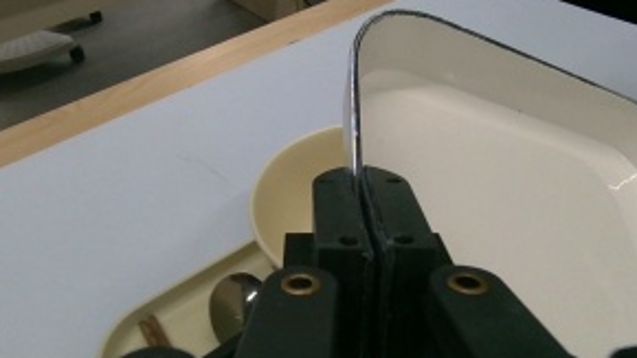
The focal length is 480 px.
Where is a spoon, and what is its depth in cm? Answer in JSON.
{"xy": [233, 293], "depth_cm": 25.8}
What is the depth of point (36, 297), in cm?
29.6
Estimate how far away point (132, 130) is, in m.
0.41
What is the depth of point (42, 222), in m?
0.34
